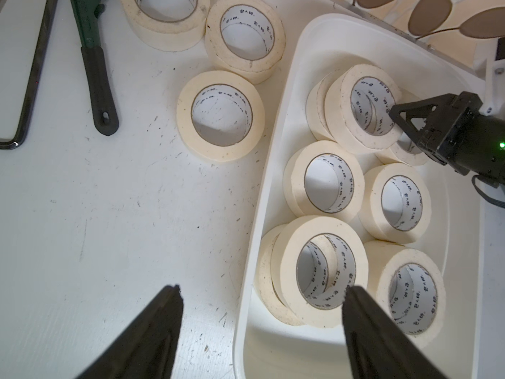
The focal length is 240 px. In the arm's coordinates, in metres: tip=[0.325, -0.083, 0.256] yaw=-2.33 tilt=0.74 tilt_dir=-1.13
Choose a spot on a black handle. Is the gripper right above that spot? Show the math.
Black handle: pixel (107, 123)
Going straight down, the gripper lands at: (206, 239)
Gap right in the image ≈ -0.127 m
Gap up in the image ≈ 0.134 m
Image right, in the arm's axes = (cos(yaw), sin(yaw)) = (cos(-2.33), sin(-2.33)) = (-0.688, -0.725)
Image up, in the arm's axes = (-sin(yaw), cos(yaw)) = (0.725, -0.688)
Move = gap right · image right + gap up · image up = -0.127 · (-0.688, -0.725) + 0.134 · (0.725, -0.688) = (0.185, 0.000) m
Goal = tip + move = (0.325, -0.083) + (0.185, 0.000) = (0.510, -0.083) m
Length of the move = √(0.185² + 0.000²) = 0.185 m
Lined up (within 0.02 m)? 0.185 ≥ 0.02, so no
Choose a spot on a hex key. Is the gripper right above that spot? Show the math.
Hex key: pixel (10, 144)
Going straight down, the gripper lands at: (206, 239)
Gap right in the image ≈ -0.220 m
Gap up in the image ≈ 0.101 m
Image right, in the arm's axes = (cos(yaw), sin(yaw)) = (cos(-2.33), sin(-2.33)) = (-0.688, -0.725)
Image up, in the arm's axes = (-sin(yaw), cos(yaw)) = (0.725, -0.688)
Move = gap right · image right + gap up · image up = -0.220 · (-0.688, -0.725) + 0.101 · (0.725, -0.688) = (0.225, 0.090) m
Goal = tip + move = (0.325, -0.083) + (0.225, 0.090) = (0.550, 0.007) m
Length of the move = √(0.225² + 0.090²) = 0.242 m
Lined up (within 0.02 m)? 0.242 ≥ 0.02, so no
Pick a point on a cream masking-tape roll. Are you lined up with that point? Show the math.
Cream masking-tape roll: pixel (157, 27)
Going straight down, the gripper lands at: (206, 239)
Gap right in the image ≈ -0.076 m
Gap up in the image ≈ 0.249 m
Image right, in the arm's axes = (cos(yaw), sin(yaw)) = (cos(-2.33), sin(-2.33)) = (-0.688, -0.725)
Image up, in the arm's axes = (-sin(yaw), cos(yaw)) = (0.725, -0.688)
Move = gap right · image right + gap up · image up = -0.076 · (-0.688, -0.725) + 0.249 · (0.725, -0.688) = (0.233, -0.116) m
Goal = tip + move = (0.325, -0.083) + (0.233, -0.116) = (0.558, -0.199) m
Length of the move = √(0.233² + (-0.116)²) = 0.260 m
Lined up (within 0.02 m)? 0.260 ≥ 0.02, so no
